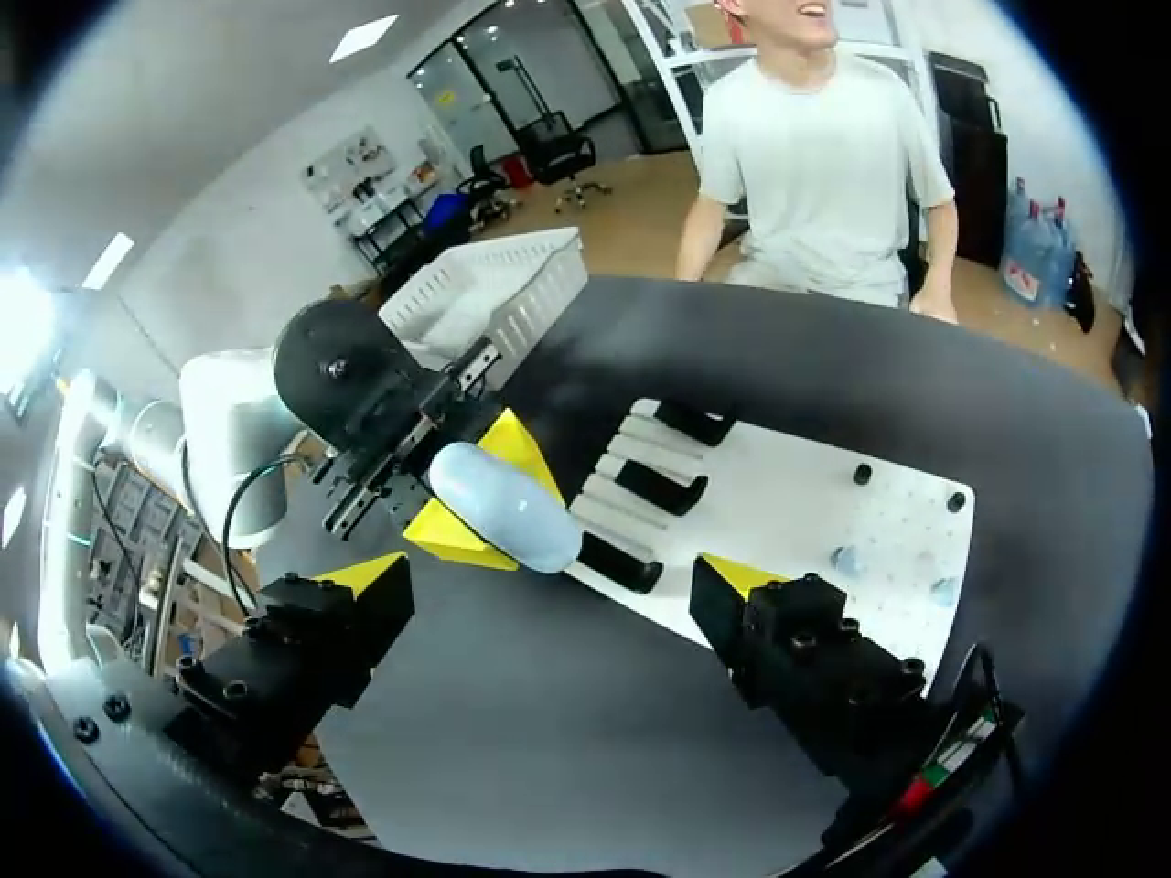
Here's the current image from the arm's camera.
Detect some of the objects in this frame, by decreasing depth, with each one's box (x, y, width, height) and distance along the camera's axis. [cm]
1. black office chair: [457, 145, 57, 82]; 337.8 cm
2. black office chair: [516, 112, 97, 100]; 265.1 cm
3. white plastic basket: [381, 227, 206, 163]; 42.4 cm
4. white board: [567, 401, 408, 281]; 20.8 cm

